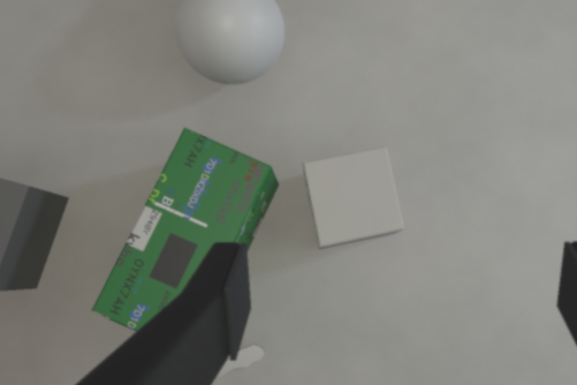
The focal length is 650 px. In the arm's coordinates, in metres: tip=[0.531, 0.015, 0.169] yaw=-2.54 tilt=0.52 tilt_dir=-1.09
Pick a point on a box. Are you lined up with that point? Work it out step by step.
Box: pixel (185, 225)
Where the gripper would land: (358, 272)
Error right in the image ≈ -0.072 m
Error up in the image ≈ 0.019 m
Image right, in the arm's axes = (cos(yaw), sin(yaw)) = (cos(-2.54), sin(-2.54)) = (-0.824, -0.566)
Image up, in the arm's axes = (-sin(yaw), cos(yaw)) = (0.566, -0.824)
Move = error right × image right + error up × image up = -0.072 × (-0.824, -0.566) + 0.019 × (0.566, -0.824) = (0.070, 0.025) m
Goal = tip + move = (0.531, 0.015) + (0.070, 0.025) = (0.601, 0.040) m
Length of the move = √(0.070² + 0.025²) = 0.074 m
Lined up (within 0.02 m)? 0.074 ≥ 0.02, so no
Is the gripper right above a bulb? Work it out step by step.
Bulb: pixel (227, 5)
Where the gripper would land: (358, 272)
Error right in the image ≈ -0.060 m
Error up in the image ≈ 0.114 m
Image right, in the arm's axes = (cos(yaw), sin(yaw)) = (cos(-2.54), sin(-2.54)) = (-0.824, -0.566)
Image up, in the arm's axes = (-sin(yaw), cos(yaw)) = (0.566, -0.824)
Move = error right × image right + error up × image up = -0.060 × (-0.824, -0.566) + 0.114 × (0.566, -0.824) = (0.114, -0.060) m
Goal = tip + move = (0.531, 0.015) + (0.114, -0.060) = (0.645, -0.045) m
Length of the move = √(0.114² + (-0.060)²) = 0.129 m
Lined up (within 0.02 m)? 0.129 ≥ 0.02, so no
